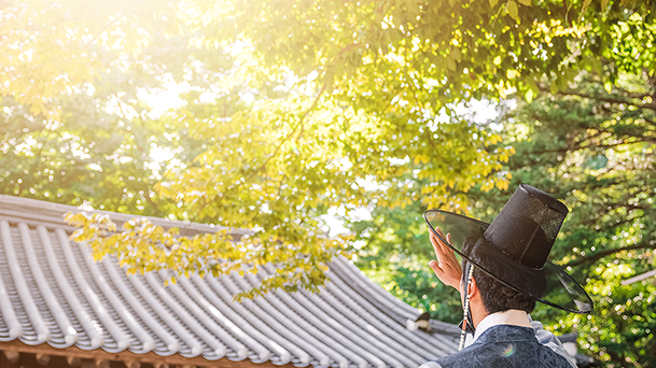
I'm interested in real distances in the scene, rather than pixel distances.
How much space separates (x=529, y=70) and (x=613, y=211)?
856cm

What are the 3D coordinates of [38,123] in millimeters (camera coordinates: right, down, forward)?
(-6610, -1390, 15435)

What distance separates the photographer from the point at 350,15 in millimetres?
5799

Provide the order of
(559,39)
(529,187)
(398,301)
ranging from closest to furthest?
(529,187) → (559,39) → (398,301)

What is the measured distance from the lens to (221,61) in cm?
1753

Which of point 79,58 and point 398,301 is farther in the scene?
point 398,301

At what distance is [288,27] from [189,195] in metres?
1.88

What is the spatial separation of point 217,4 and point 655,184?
8569 millimetres

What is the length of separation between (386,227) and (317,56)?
1159 cm

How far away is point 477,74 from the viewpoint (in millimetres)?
5858

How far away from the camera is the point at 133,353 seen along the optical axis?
235 inches

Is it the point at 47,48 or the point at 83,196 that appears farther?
the point at 83,196

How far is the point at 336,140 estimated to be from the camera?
6.94 metres

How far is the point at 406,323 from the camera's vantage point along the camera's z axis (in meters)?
9.71

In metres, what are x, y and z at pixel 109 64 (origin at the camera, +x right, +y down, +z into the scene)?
(-5.24, -2.88, 16.16)

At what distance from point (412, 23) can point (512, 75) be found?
51.8 inches

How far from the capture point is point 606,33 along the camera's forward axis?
18.4 ft

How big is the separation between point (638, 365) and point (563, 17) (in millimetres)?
12474

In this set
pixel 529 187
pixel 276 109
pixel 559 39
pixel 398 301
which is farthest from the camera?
pixel 398 301

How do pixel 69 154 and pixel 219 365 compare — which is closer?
pixel 219 365

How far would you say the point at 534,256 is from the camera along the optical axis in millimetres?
1947

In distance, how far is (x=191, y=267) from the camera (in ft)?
21.1

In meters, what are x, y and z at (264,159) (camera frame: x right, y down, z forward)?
(-0.64, -0.24, 6.73)
